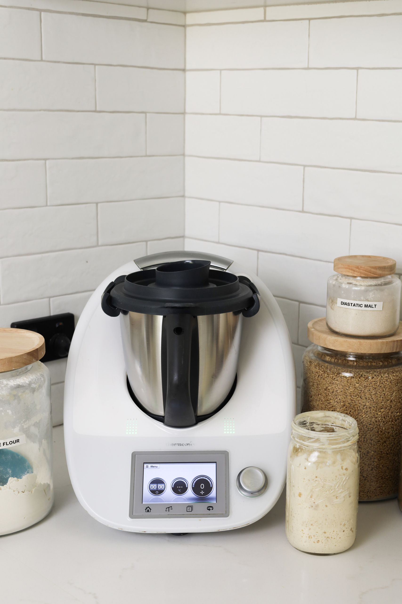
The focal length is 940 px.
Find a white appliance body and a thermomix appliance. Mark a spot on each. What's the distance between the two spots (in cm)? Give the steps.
White appliance body: at (136, 431), depth ≈ 131.8 cm
Thermomix appliance: at (179, 396), depth ≈ 123.8 cm
Difference across the image ≈ 8.5 cm
Depth difference = 131.8 - 123.8 = 8.0 cm
Straight-line distance = √(difference across the image² + depth difference²) = √(8.5² + 8.0²) = 11.7 cm
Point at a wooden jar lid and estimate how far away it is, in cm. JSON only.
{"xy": [364, 266], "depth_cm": 133.8}
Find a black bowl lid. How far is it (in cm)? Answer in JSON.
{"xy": [182, 290], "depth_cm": 122.9}
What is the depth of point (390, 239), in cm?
145.6
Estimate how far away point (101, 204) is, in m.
1.65
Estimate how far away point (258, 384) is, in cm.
134.9
